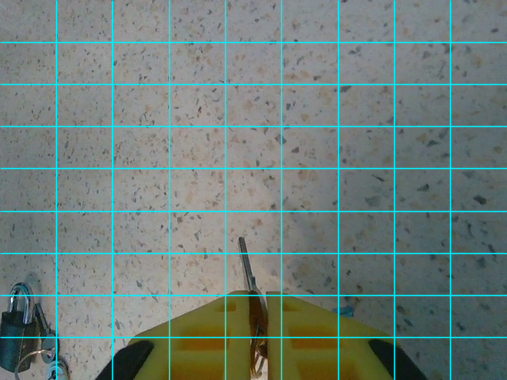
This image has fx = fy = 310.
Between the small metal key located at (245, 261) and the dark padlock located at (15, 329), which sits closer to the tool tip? The small metal key.
